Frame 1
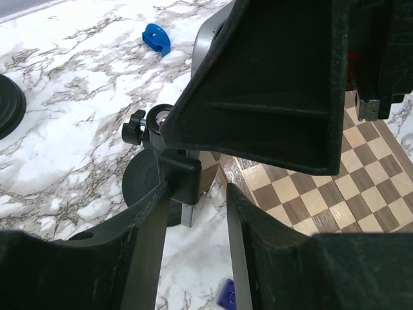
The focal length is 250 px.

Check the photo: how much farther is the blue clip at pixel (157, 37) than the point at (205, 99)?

30.2 cm

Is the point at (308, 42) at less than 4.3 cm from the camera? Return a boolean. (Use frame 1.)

false

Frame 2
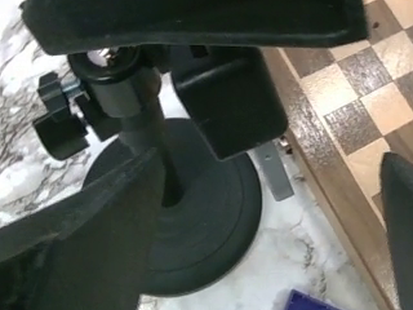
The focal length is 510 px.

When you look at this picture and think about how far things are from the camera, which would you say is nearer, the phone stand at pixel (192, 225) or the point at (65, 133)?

the point at (65, 133)

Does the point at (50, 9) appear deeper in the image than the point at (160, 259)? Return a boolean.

false

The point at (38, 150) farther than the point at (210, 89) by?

21.9 cm

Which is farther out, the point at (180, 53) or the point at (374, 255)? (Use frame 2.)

the point at (374, 255)

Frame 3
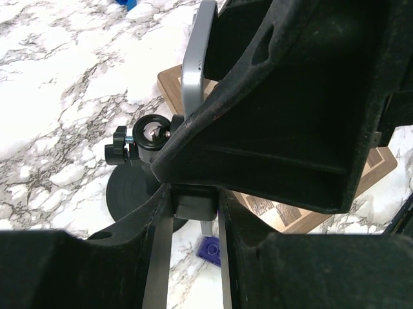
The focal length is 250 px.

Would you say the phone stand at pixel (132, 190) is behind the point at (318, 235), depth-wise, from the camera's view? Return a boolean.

true

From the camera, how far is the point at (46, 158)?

31.1 cm

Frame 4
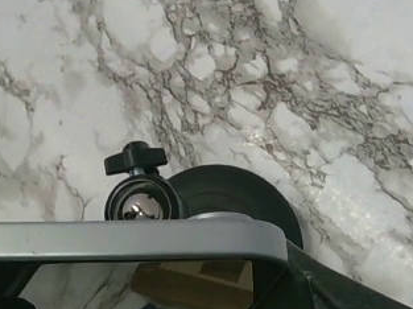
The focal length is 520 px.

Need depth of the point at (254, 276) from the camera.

11.2 cm

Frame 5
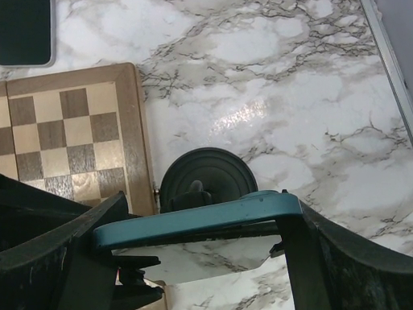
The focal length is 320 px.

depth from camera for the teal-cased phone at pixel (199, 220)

9.6 cm

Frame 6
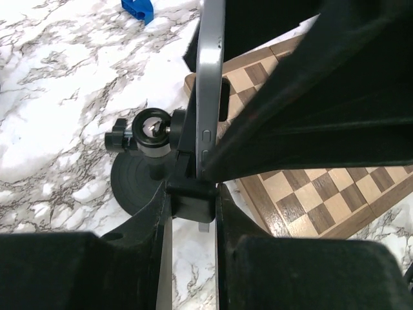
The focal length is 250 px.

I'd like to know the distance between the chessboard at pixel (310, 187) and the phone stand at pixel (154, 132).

25.0 cm

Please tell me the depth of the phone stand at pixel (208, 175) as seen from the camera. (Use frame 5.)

35.7 cm

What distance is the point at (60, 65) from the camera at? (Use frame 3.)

34.0 cm

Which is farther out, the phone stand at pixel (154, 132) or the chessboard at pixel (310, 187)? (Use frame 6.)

the chessboard

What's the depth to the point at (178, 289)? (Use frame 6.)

29.3 cm

